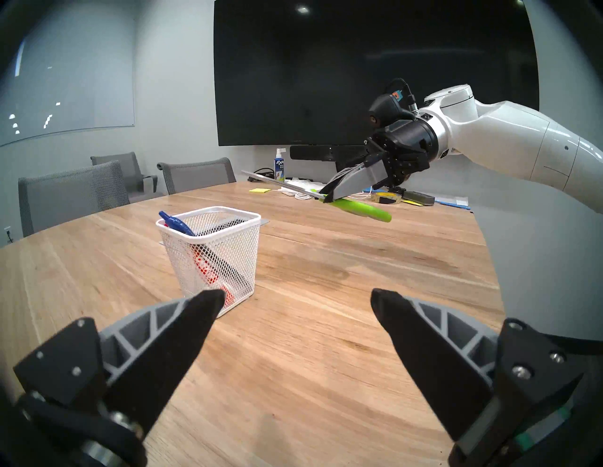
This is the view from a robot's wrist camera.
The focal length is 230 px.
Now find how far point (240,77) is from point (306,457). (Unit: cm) 155.0 cm
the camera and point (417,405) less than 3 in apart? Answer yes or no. No
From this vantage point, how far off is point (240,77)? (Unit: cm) 122.5 cm
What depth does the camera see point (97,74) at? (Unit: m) 1.622 m
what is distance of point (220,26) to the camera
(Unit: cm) 118.5 cm
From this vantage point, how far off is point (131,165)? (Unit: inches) 82.6 in
